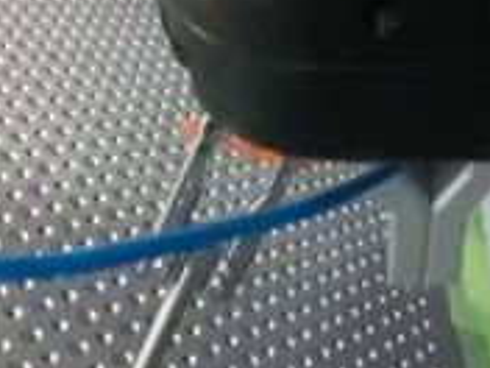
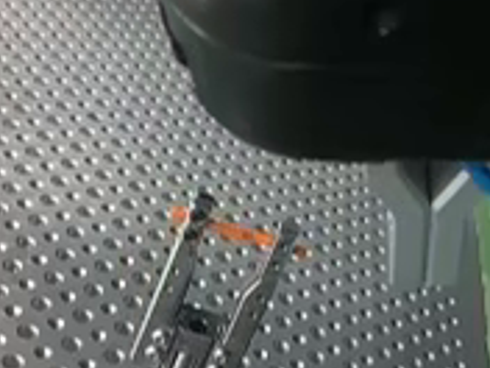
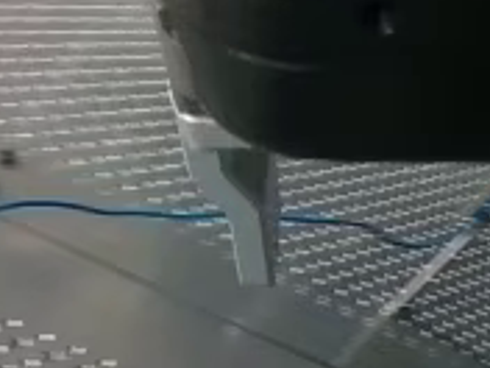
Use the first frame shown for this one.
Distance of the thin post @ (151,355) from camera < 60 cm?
yes

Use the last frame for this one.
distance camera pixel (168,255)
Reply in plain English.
Roughly 60.6 cm from the viewpoint.

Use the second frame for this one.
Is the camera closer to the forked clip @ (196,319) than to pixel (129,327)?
yes

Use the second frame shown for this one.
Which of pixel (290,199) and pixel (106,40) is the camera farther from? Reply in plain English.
Pixel (106,40), by depth.

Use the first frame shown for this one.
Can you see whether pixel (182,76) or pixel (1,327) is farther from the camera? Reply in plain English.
Farther: pixel (182,76)

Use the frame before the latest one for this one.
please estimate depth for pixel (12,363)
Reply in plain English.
That's 39.1 cm.

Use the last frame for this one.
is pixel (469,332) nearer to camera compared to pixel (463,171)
yes

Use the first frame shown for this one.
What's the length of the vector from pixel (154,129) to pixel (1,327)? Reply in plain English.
That's roughly 20.2 cm.

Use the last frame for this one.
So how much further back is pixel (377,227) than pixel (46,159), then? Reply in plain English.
Around 9.7 cm deeper.

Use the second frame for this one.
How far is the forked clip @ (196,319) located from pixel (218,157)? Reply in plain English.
About 33.1 cm, straight-line.

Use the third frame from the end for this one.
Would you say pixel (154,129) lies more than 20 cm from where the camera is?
yes

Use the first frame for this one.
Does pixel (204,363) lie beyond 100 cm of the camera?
no

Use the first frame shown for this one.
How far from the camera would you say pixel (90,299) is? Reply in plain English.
Approximately 41.3 cm.

